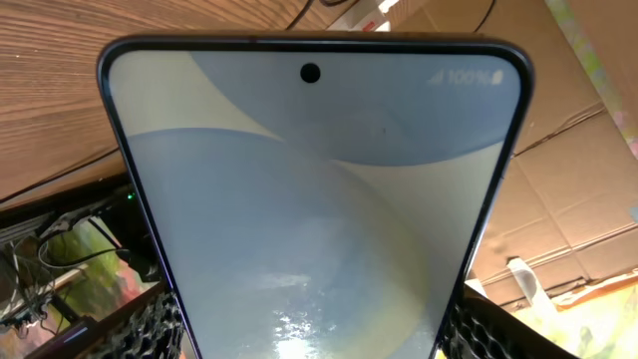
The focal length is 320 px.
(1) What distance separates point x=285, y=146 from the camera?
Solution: approximately 63 mm
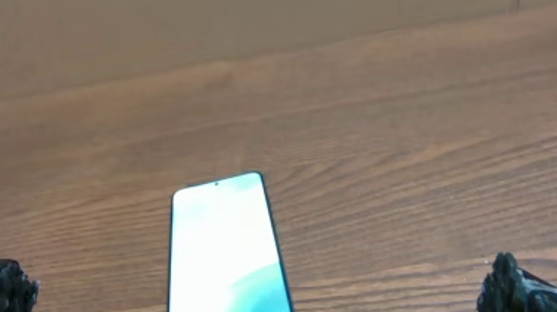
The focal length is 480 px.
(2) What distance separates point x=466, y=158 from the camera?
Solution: approximately 382 mm
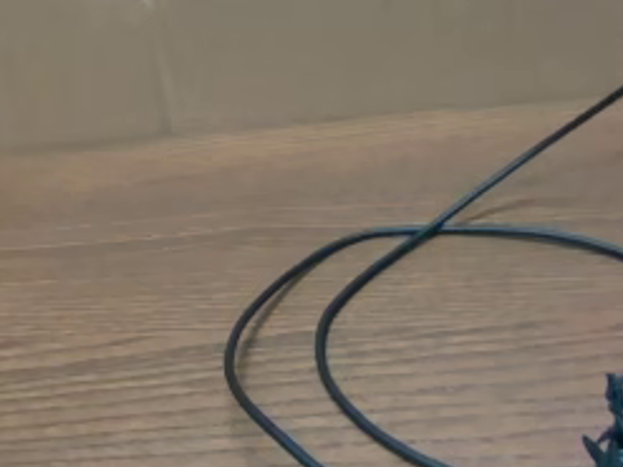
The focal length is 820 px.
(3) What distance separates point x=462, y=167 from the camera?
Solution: approximately 547 mm
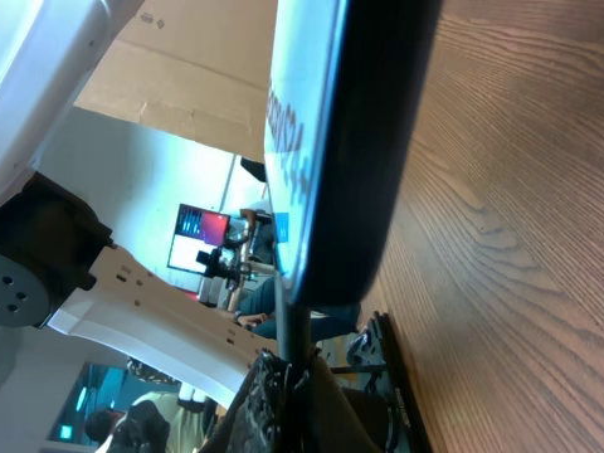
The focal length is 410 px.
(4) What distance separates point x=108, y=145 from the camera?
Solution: approximately 3509 mm
